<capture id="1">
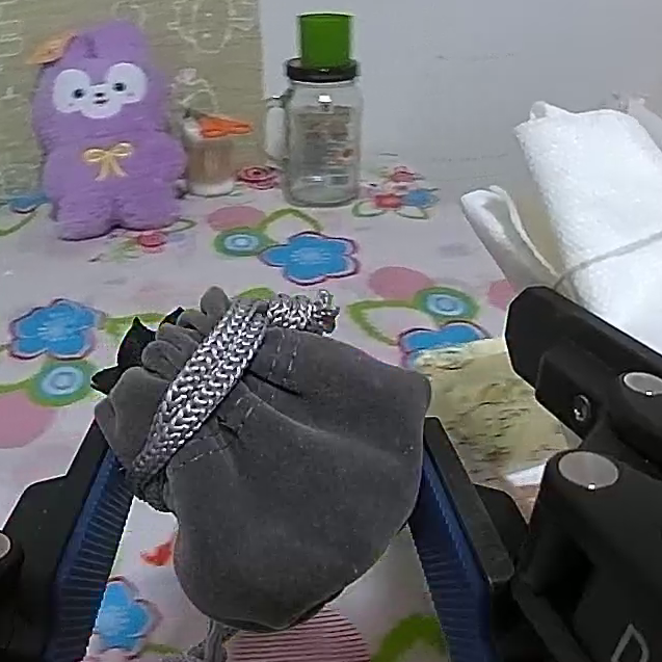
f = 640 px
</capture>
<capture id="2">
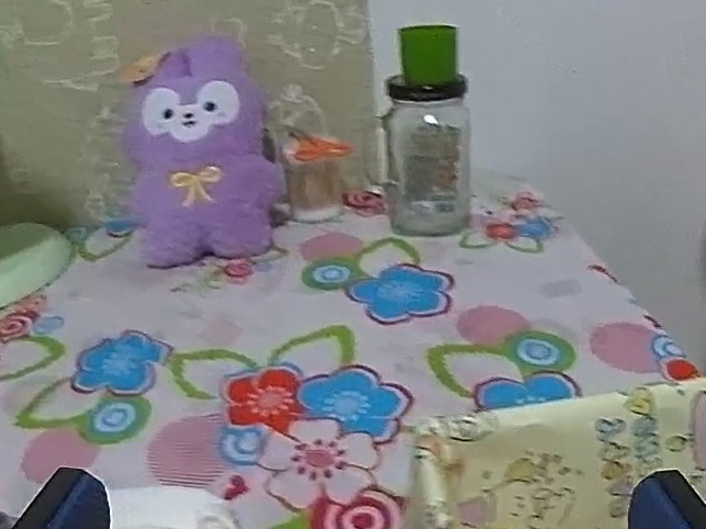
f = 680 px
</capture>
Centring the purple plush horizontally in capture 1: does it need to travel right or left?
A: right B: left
A: right
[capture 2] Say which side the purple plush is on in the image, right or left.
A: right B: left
B: left
